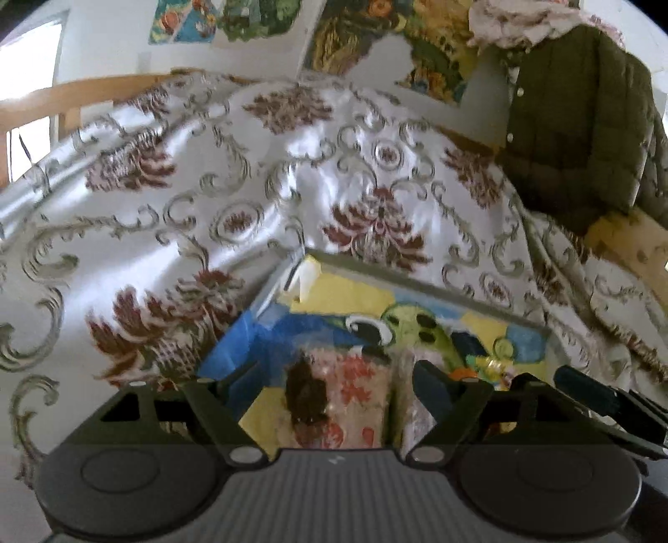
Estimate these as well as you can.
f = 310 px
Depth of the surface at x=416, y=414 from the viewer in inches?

About 7.8 inches.

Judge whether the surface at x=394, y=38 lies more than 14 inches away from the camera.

Yes

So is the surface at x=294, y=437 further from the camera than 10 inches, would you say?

No

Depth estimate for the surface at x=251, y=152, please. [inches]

The surface at x=251, y=152 sits about 16.2 inches away.

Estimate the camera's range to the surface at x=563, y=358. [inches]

Depth: 11.9 inches.

